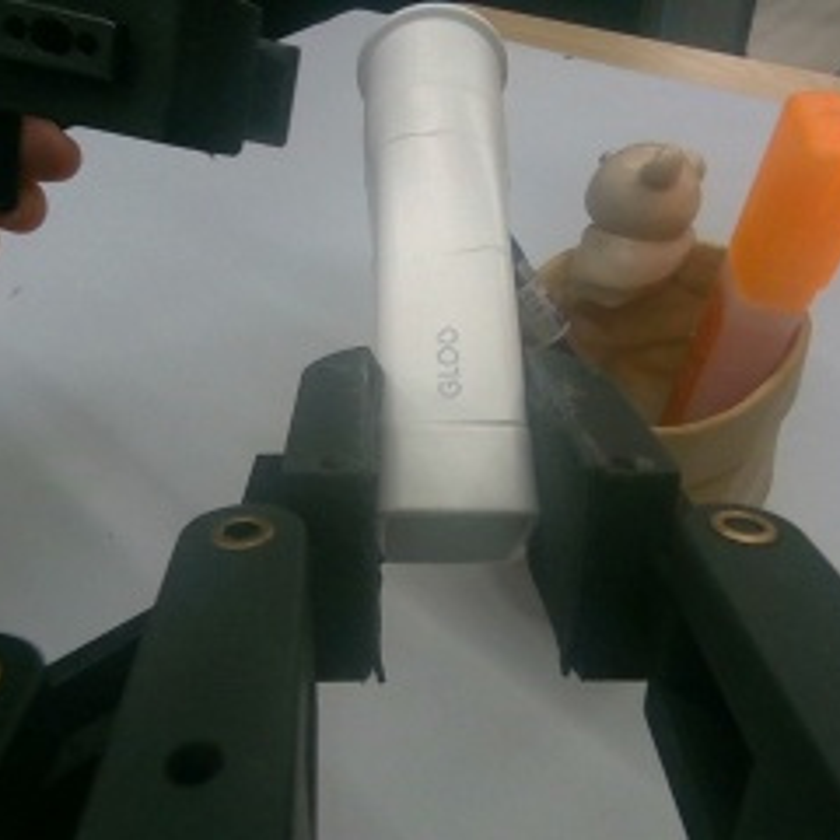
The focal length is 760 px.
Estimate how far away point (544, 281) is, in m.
0.194
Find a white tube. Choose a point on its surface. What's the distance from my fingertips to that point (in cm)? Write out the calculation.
Where the fingertips would meet: at (454, 464), depth ≈ 11.2 cm
White tube: at (435, 64), depth ≈ 11.0 cm
Forward = object depth - fingertip depth = 11.0 - 11.2 = -0.2 cm
Right of the fingertips ≈ -0.3 cm
Down from the fingertips ≈ -5.8 cm
Straight-line distance = √(forward² + right² + down²) = √((-0.2)² + (-0.3)² + (-5.8)²) = 5.8 cm
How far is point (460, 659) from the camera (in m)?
0.202
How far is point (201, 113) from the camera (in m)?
0.115
